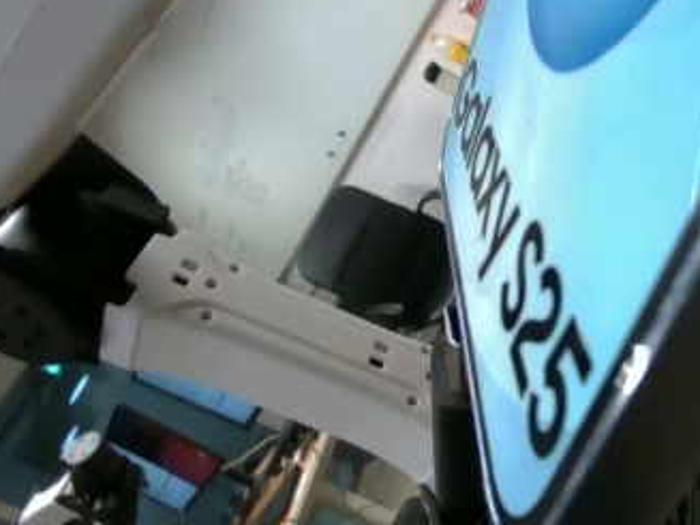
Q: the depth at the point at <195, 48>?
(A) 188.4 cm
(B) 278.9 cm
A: B
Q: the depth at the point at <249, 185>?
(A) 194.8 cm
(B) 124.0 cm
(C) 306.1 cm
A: C
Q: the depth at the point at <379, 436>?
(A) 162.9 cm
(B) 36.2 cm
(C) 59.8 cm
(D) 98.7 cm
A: B
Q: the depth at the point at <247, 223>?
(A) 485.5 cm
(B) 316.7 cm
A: B
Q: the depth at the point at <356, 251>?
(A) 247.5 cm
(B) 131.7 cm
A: A
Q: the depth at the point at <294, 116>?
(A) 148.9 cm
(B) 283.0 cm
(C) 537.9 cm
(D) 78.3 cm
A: B
